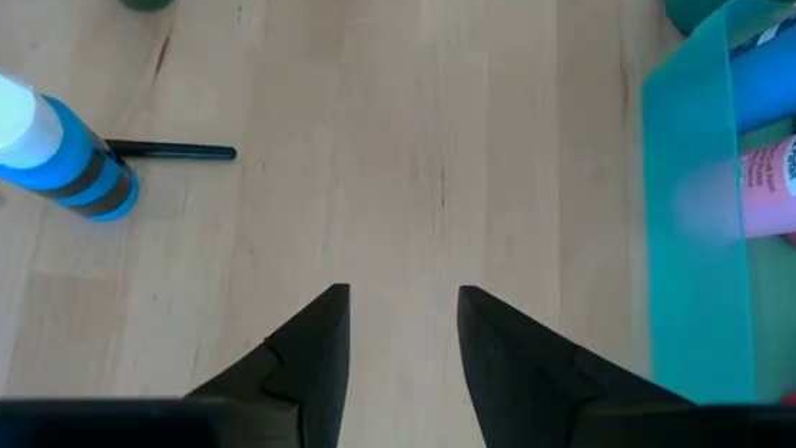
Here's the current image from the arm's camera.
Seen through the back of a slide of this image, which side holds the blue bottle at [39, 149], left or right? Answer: right
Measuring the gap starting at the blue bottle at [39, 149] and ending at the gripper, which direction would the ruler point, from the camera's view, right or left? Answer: right
